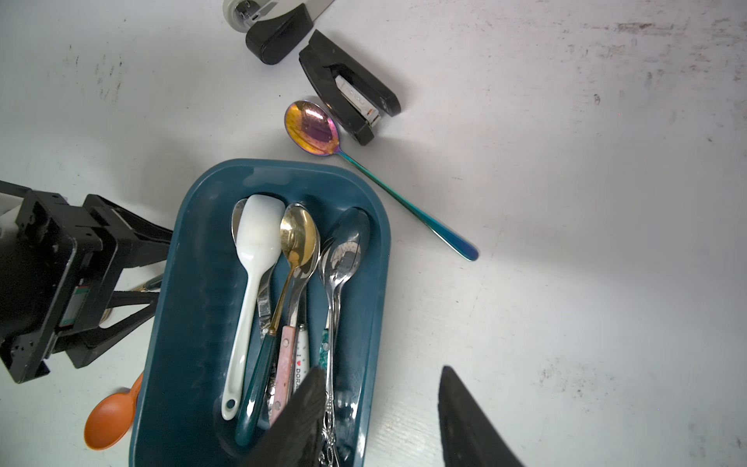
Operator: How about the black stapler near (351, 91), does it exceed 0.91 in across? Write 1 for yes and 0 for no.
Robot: 1
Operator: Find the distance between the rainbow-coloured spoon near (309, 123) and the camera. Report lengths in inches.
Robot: 9.3 in
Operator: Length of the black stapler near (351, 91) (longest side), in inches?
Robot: 3.7 in
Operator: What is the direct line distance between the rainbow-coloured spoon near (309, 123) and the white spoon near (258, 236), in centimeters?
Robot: 10.4 cm
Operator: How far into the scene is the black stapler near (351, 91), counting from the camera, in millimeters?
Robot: 229 mm
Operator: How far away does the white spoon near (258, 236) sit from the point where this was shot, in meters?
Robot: 0.227 m
